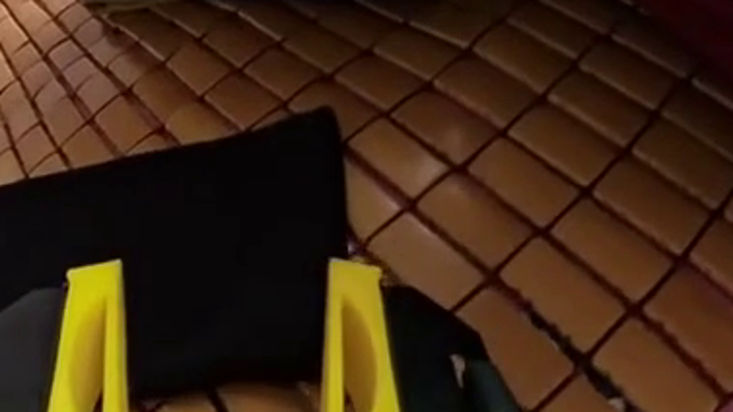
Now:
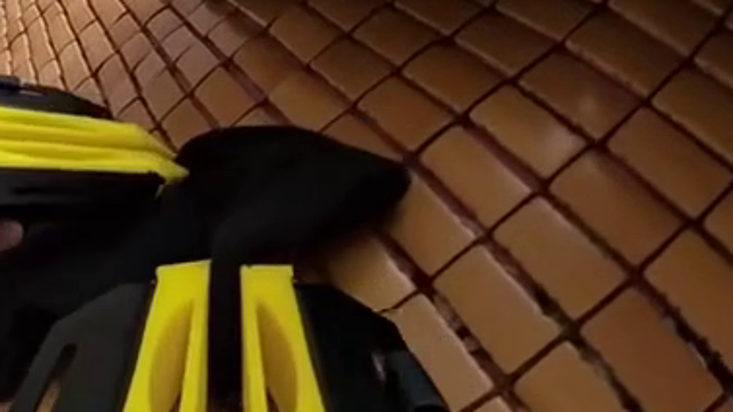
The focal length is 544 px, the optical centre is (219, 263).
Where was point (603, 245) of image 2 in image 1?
[464, 252]
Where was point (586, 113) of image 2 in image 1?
[450, 142]
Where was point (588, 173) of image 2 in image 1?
[451, 192]
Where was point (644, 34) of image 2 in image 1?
[504, 74]
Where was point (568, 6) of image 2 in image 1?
[438, 50]
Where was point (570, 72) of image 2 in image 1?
[437, 107]
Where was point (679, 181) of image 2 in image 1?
[530, 198]
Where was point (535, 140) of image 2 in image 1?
[405, 165]
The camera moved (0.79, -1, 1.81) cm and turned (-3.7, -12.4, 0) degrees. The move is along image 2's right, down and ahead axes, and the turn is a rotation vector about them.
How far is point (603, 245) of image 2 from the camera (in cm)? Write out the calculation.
Same point in image 1: (464, 252)
Lens distortion: too large to triangulate
Estimated depth ≈ 14.5 cm
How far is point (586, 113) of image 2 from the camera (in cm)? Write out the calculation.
Same point in image 1: (450, 142)
Lens distortion: too large to triangulate
Estimated depth ≈ 16.3 cm
